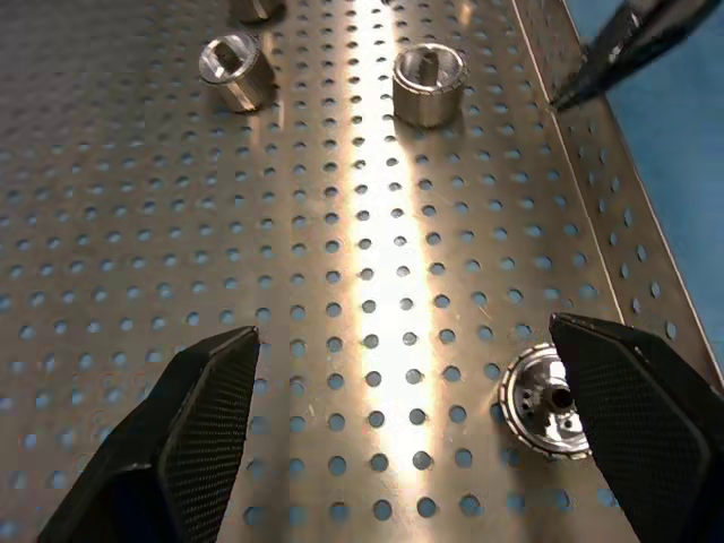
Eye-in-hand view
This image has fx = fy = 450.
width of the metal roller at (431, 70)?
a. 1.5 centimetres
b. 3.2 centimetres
b.
